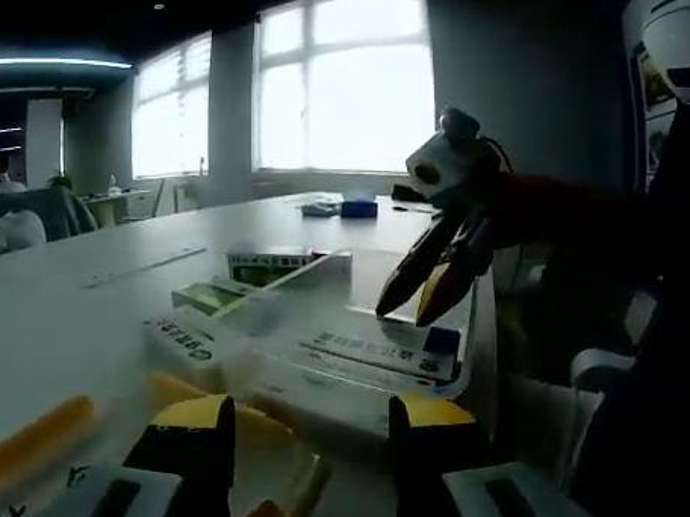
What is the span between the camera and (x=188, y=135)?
3.237 m

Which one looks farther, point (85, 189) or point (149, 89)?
point (85, 189)

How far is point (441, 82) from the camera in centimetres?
208.4

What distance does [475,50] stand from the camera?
1890mm

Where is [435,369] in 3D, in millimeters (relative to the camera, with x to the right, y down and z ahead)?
(67, 81, 219)

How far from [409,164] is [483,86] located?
2.252 meters

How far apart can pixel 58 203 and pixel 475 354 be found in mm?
1479

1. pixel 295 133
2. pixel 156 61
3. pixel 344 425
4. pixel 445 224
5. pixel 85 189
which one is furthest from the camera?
pixel 85 189

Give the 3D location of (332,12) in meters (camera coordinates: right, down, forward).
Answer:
(-0.068, -2.259, 2.304)

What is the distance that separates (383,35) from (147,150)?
3376 mm

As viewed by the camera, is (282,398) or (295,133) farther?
(295,133)

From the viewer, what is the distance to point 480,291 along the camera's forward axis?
0.457m

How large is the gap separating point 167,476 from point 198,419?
1.20 inches

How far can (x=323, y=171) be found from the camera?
2681 mm

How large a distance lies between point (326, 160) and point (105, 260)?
233.6 cm

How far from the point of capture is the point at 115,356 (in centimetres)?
24.9

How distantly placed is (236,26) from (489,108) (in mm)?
2704

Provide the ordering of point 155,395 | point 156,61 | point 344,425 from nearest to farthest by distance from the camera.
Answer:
1. point 344,425
2. point 155,395
3. point 156,61

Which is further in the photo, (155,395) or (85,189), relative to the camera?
(85,189)

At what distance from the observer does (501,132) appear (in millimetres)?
1991

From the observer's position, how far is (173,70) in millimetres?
3143

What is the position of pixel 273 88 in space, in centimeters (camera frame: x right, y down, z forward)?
(-67.5, -165.6, 273.6)

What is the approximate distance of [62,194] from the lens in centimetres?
93.2
